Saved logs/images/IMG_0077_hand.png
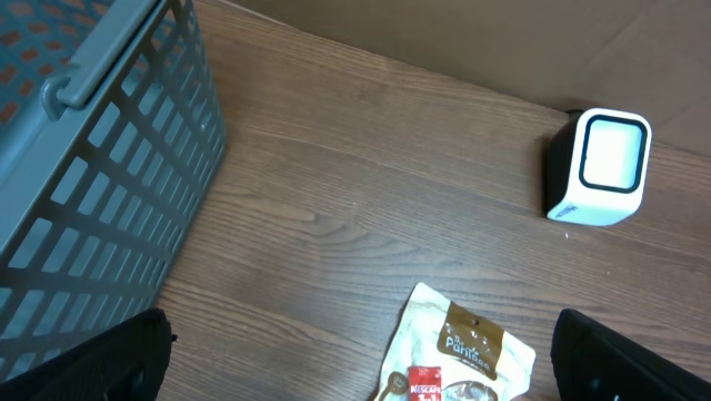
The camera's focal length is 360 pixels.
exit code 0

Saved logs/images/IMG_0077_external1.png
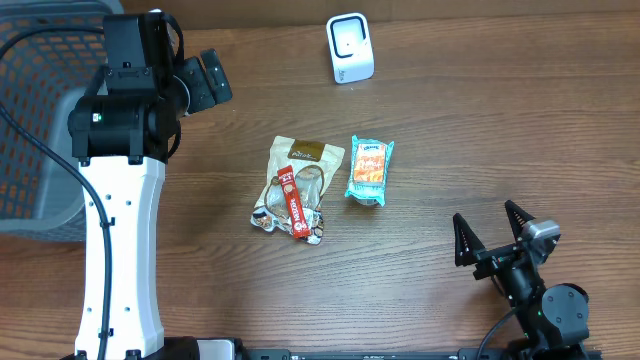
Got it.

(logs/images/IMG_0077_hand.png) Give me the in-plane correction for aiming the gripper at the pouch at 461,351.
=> right by 11.2 cm, down by 23.8 cm
